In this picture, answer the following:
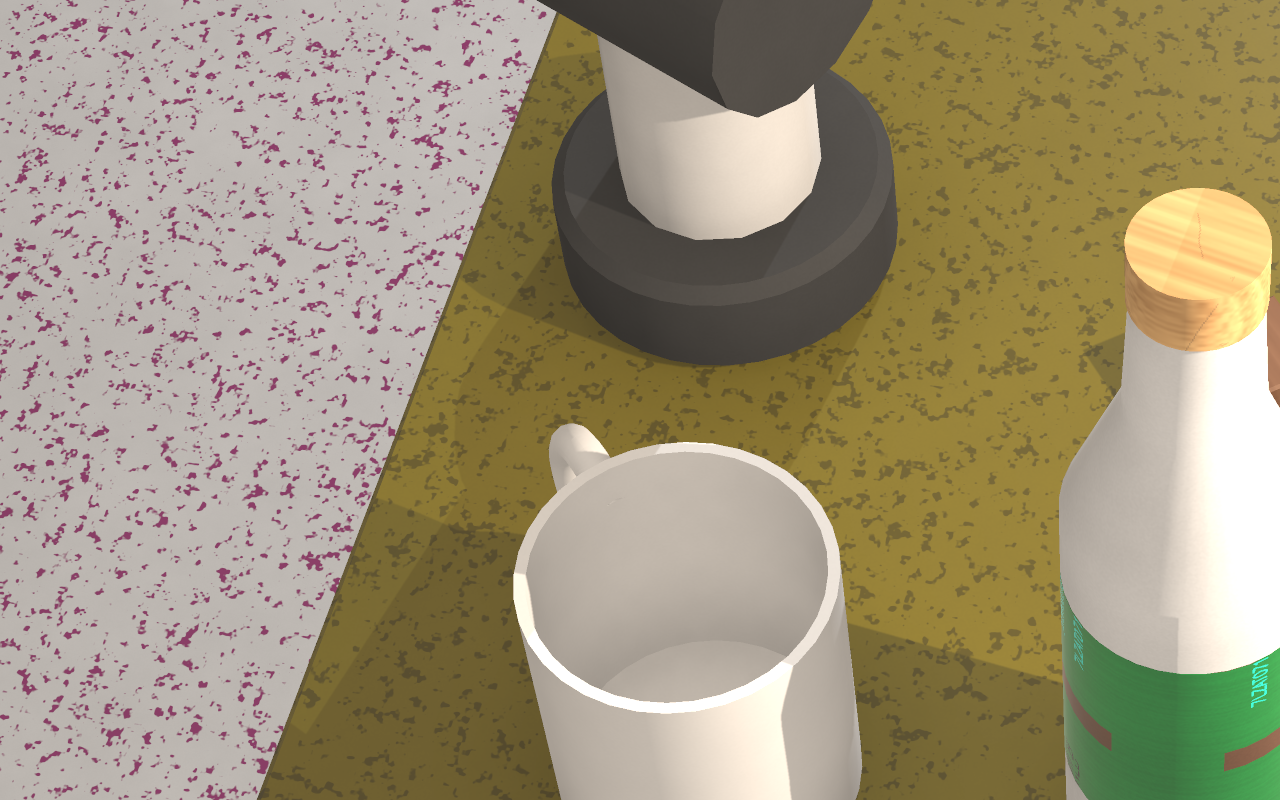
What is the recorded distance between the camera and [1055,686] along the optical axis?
0.948 meters

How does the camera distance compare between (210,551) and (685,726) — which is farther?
(210,551)

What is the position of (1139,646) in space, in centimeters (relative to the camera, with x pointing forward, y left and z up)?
(80.7, -11.2, -5.6)

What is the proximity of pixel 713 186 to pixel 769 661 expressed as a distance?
134 millimetres

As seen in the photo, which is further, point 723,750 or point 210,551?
point 210,551

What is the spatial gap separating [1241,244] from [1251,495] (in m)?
0.068

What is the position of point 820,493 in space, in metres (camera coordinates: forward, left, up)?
(0.994, -0.050, -0.026)

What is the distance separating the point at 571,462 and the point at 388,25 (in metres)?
1.362

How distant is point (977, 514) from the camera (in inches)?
38.75

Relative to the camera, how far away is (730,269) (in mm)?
1001

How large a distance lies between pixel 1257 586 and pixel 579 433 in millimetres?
202

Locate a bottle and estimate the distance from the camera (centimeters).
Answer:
(1179,525), 78.0 centimeters

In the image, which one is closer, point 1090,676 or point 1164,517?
point 1164,517

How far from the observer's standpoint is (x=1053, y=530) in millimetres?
978

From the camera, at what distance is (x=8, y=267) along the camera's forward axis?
215.8cm

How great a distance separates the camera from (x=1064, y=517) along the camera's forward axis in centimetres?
80.9

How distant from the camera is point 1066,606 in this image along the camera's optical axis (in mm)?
829

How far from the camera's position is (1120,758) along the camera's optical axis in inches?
33.46
